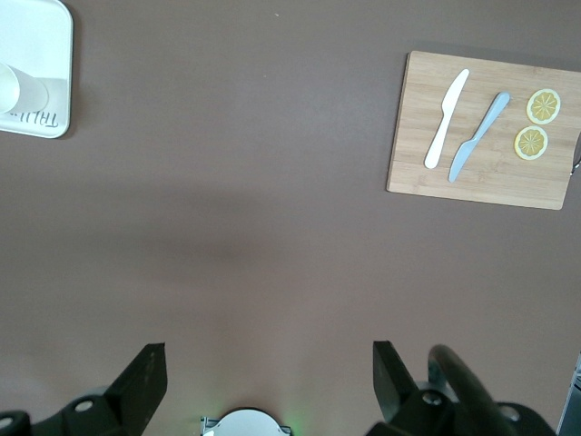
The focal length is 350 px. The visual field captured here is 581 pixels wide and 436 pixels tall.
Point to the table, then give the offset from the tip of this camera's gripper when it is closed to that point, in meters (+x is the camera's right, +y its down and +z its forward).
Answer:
[267, 368], offset (-0.040, 0.242, 0.547)

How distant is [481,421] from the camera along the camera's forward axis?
0.313 feet

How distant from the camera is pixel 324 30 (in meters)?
0.59

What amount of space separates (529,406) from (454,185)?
52.6cm

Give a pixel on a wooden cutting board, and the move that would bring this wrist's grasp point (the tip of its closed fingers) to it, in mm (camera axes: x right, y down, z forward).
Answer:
(481, 173), offset (354, -144, 469)

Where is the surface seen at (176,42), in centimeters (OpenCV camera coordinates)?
(-19.4, -29.6, 58.3)

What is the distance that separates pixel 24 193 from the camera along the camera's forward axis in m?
0.62

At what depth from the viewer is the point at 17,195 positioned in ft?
2.05

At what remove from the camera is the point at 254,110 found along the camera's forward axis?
609 mm

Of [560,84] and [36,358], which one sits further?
[36,358]

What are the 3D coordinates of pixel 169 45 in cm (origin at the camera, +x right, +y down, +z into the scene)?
(-20.6, -29.0, 58.3)

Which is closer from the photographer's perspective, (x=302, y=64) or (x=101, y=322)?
(x=302, y=64)

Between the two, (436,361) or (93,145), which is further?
(93,145)

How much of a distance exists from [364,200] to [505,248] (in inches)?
11.63

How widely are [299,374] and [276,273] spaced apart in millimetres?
223

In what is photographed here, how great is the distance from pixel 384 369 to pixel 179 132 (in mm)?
576

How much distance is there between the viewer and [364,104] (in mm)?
613

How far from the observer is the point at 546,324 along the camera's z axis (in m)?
0.71

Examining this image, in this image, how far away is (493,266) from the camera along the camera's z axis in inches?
26.86
